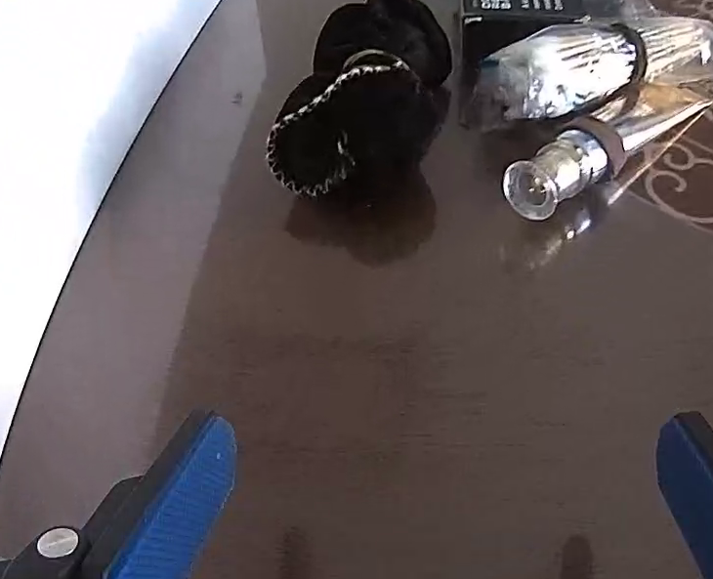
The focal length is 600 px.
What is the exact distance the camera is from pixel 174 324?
0.652 feet

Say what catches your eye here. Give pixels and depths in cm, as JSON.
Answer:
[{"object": "black drawstring pouch", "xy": [358, 108], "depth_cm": 20.1}]

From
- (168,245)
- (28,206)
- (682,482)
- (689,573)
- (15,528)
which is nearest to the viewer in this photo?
(682,482)

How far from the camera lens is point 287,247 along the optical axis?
0.215 metres

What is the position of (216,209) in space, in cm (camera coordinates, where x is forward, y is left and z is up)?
(23.0, 5.5, 3.1)

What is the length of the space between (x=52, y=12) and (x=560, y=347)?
21.1cm

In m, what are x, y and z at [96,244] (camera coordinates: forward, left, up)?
(0.226, 0.105, 0.016)

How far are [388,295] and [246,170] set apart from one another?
88 millimetres

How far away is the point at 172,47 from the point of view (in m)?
0.293

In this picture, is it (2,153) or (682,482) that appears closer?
(682,482)

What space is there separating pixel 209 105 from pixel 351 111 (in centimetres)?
10.5

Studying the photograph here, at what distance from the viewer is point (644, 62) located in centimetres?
22.2

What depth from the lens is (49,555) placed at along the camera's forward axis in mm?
70

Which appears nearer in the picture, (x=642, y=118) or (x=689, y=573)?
(x=689, y=573)

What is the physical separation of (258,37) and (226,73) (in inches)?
1.52

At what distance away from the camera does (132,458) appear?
17.0 cm

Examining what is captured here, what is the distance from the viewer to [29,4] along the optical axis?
16.6 cm

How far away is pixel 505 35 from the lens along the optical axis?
250 mm
